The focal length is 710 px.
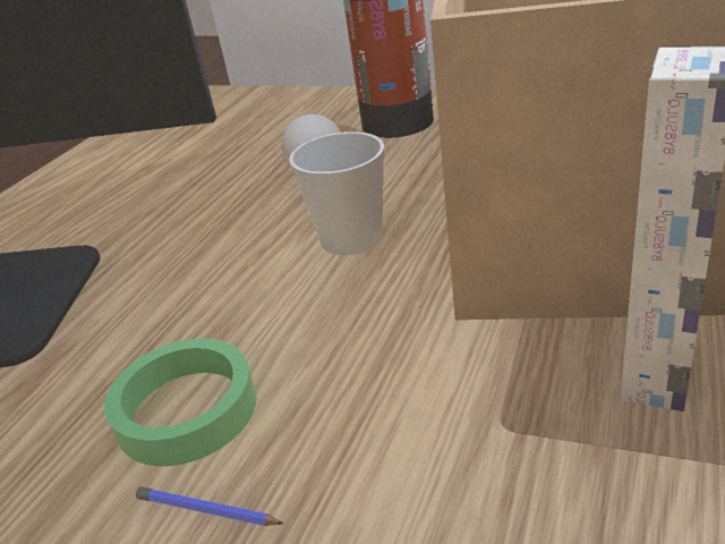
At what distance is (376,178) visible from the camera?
59.1 centimetres

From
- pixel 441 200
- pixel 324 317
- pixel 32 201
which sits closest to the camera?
pixel 324 317

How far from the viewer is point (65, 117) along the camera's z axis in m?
0.522

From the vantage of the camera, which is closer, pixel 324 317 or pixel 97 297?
pixel 324 317

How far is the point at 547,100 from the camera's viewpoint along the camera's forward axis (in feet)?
1.389

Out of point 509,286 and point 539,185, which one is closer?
point 539,185

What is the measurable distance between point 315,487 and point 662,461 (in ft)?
0.652

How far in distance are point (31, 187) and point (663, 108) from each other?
2.461 ft

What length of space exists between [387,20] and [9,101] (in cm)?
39.5

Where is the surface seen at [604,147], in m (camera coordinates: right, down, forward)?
(0.149, -0.076, 0.435)

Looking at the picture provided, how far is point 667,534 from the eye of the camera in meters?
0.361

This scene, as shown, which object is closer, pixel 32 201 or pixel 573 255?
pixel 573 255

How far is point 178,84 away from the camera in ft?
1.654

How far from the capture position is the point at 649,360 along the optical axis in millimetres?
413

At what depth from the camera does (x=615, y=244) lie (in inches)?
18.58

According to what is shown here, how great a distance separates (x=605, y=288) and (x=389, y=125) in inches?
15.57

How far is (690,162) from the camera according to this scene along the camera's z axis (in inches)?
13.36

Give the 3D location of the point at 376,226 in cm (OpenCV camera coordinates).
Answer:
(1.2, -4.0, 62.0)

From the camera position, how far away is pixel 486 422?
0.441 meters

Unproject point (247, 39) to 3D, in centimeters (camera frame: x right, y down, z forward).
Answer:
(-19.7, -39.9, 120.9)

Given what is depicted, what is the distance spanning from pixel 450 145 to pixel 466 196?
0.125 ft

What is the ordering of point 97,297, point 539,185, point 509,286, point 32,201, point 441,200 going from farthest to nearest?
point 32,201 > point 441,200 > point 97,297 > point 509,286 > point 539,185

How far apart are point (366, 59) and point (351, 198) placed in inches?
10.32
